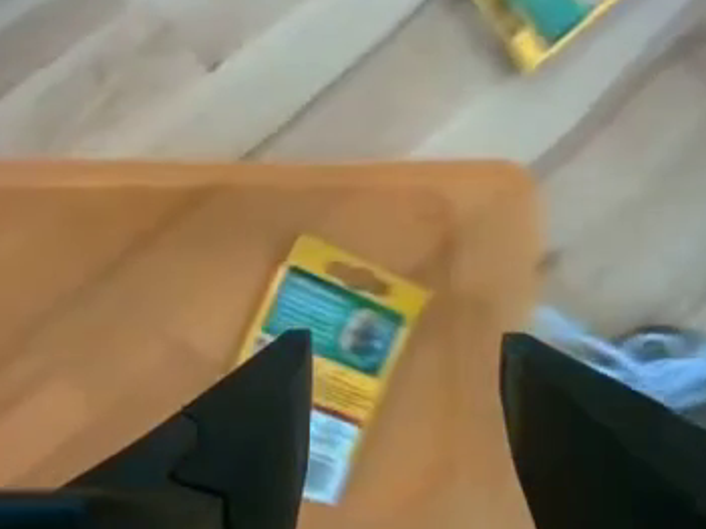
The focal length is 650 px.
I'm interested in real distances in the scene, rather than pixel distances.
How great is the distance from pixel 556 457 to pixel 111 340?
0.816 ft

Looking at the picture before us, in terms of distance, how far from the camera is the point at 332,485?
0.316 meters

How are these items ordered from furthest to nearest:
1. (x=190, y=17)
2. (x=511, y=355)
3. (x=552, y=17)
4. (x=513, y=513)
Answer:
(x=513, y=513) → (x=552, y=17) → (x=190, y=17) → (x=511, y=355)

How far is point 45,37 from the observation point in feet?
0.899

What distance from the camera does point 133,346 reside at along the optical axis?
297 millimetres

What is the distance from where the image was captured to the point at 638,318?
36.5cm

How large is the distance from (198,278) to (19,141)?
9.7cm

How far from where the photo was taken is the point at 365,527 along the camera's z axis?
0.335m

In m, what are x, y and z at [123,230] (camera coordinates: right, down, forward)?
(-0.103, -0.015, 0.290)

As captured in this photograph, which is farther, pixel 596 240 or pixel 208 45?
pixel 596 240

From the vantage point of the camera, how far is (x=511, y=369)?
0.100 meters

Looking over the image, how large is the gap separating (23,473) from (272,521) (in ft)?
0.852

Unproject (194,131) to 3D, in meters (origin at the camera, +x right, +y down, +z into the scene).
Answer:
(-0.072, -0.061, 0.294)

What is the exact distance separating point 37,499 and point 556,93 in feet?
1.119

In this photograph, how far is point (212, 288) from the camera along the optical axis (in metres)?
0.303

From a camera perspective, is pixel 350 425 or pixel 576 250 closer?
pixel 350 425

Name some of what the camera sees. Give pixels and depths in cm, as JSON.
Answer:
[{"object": "box", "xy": [340, 348], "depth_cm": 30.9}]

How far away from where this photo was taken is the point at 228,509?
61 millimetres
